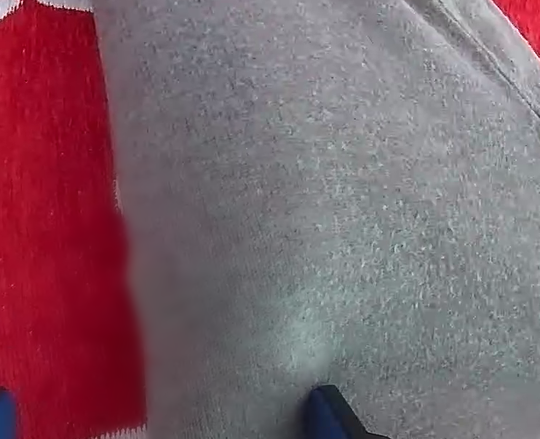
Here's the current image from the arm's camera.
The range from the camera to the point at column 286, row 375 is ten centimetres.
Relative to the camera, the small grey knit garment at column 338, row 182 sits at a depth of twelve centimetres.
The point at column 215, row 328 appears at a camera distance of ten centimetres.
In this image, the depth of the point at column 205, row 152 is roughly eleven centimetres.
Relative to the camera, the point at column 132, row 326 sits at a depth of fourteen centimetres.
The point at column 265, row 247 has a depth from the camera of eleven centimetres.
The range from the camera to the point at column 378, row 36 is fifteen centimetres.
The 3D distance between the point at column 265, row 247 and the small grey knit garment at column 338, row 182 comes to three centimetres.
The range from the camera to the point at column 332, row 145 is twelve centimetres.
